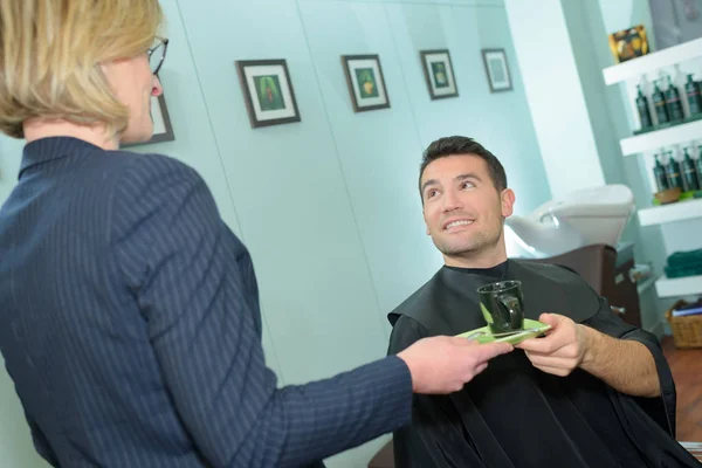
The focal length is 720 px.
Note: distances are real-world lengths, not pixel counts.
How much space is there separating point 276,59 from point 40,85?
252 centimetres

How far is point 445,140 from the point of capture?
92.6 inches

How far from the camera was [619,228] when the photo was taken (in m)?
3.92

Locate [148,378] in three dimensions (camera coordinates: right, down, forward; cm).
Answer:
(-26, 19, 92)

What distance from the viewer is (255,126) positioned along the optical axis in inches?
126

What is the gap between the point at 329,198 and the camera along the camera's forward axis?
11.6 feet

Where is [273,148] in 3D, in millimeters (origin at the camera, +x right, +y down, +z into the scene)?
(-355, -392, 3285)

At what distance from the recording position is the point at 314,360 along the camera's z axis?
3.27 m

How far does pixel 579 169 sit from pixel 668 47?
0.92m

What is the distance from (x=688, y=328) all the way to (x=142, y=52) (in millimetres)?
4352

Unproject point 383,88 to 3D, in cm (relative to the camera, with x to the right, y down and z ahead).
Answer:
(18, -80, 397)

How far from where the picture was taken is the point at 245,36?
324 cm

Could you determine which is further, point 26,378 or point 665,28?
point 665,28

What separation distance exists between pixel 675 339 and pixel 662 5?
2.13 meters

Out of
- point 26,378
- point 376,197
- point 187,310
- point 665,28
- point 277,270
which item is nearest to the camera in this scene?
point 187,310

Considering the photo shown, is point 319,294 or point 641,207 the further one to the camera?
point 641,207

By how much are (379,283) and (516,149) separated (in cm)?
187

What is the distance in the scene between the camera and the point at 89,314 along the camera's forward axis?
0.90m

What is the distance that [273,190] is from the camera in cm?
325

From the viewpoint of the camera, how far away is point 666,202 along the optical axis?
4.41 meters

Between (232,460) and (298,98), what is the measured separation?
107 inches

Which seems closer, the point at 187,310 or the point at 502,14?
the point at 187,310

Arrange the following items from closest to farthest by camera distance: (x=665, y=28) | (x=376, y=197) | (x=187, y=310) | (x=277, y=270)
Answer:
1. (x=187, y=310)
2. (x=277, y=270)
3. (x=376, y=197)
4. (x=665, y=28)
